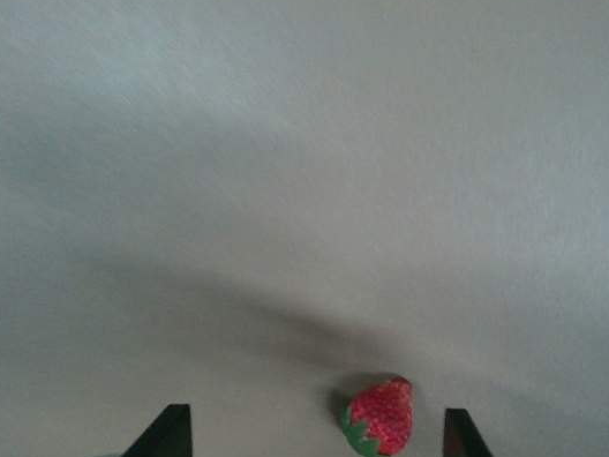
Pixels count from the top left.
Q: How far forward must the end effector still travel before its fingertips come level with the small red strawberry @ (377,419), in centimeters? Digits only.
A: 2.2
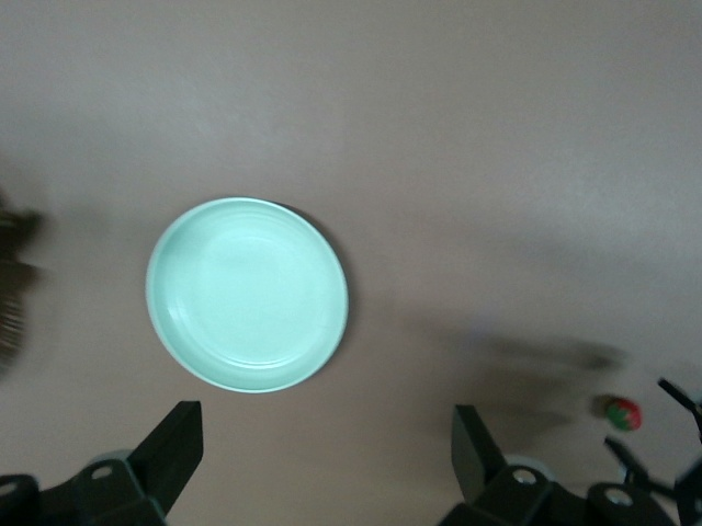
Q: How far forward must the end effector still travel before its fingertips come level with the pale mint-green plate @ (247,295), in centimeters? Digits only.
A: 27.5
